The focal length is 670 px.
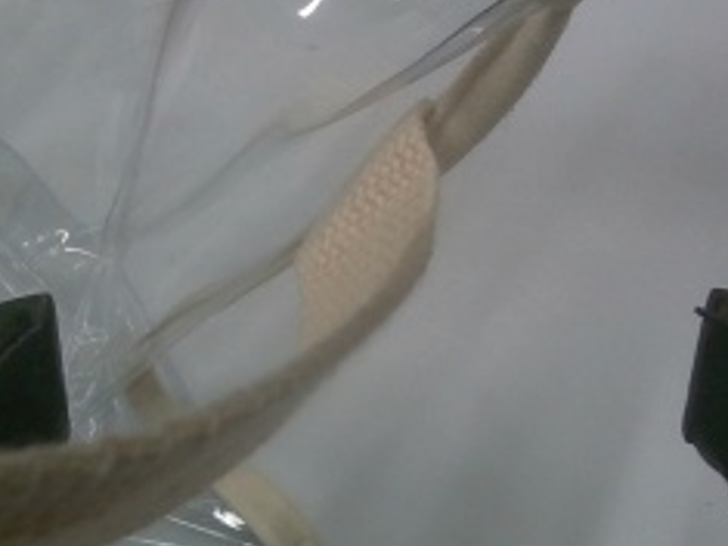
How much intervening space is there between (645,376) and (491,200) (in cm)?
9.6

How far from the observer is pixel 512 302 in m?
0.237

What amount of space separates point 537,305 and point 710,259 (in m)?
0.081

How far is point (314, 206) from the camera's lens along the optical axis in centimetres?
26.5

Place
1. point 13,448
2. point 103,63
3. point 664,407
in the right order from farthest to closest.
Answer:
point 103,63 > point 664,407 > point 13,448

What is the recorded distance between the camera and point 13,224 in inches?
9.37

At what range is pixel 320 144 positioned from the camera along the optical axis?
0.301m

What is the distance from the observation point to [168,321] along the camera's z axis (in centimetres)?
21.2

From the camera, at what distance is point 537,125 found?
1.086 ft

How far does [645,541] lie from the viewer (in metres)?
0.176

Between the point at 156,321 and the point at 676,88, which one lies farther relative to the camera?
the point at 676,88

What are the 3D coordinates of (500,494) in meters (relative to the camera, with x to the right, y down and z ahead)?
(0.036, 0.058, 0.180)

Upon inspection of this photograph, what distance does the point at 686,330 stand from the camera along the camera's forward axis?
0.236 m

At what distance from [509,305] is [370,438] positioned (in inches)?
2.98

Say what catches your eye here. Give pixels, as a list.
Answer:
- cream webbing strap [364,221]

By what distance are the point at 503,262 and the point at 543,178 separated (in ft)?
0.208

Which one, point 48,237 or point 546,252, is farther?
point 546,252

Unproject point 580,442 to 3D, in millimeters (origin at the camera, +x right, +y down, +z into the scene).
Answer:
(61, 48, 197)
